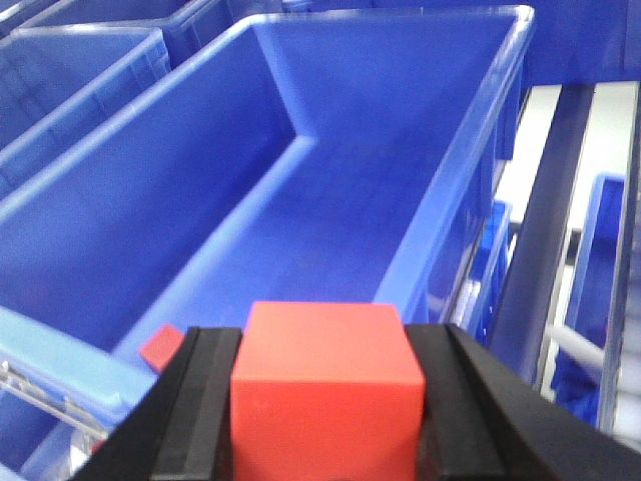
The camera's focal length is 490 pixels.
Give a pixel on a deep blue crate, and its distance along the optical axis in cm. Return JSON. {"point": [331, 200], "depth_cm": 59.9}
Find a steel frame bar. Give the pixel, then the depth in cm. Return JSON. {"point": [546, 219], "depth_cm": 47.7}
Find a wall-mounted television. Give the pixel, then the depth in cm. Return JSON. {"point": null, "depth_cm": null}
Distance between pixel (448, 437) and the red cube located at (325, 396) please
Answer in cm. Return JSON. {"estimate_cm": 2.1}
